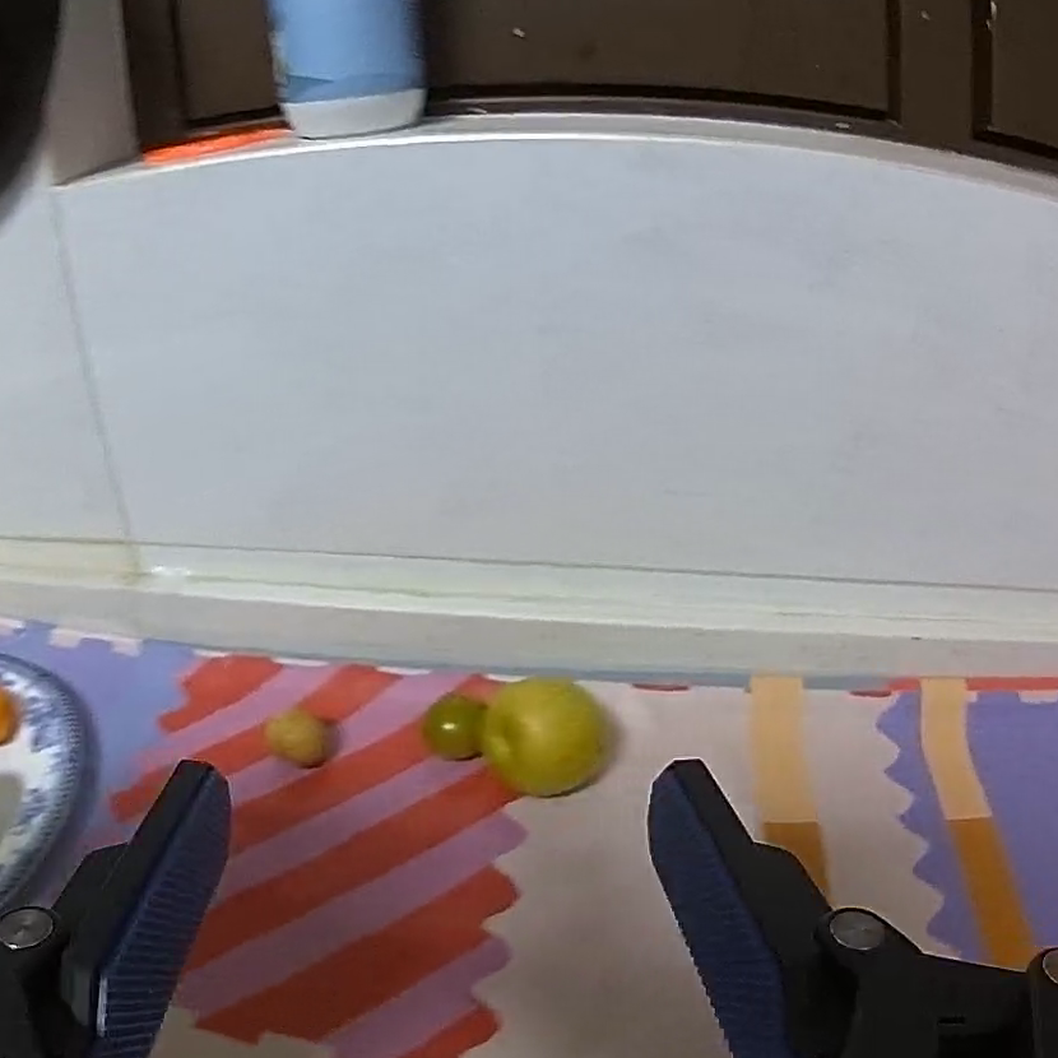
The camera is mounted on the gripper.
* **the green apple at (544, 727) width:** 2 inches
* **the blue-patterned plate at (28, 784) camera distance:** 12 inches
